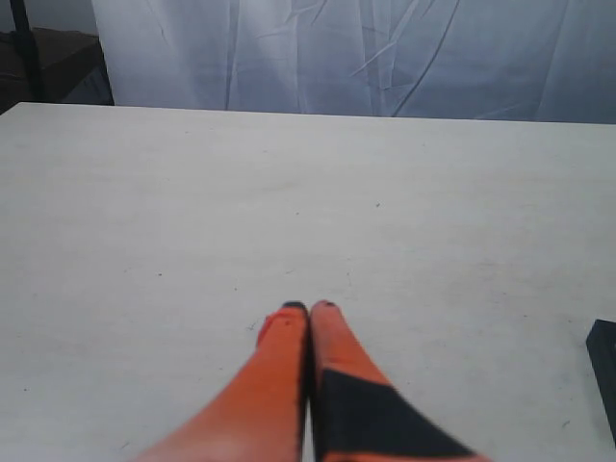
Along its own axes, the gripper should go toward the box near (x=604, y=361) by 0.193 m right and 0.131 m down.
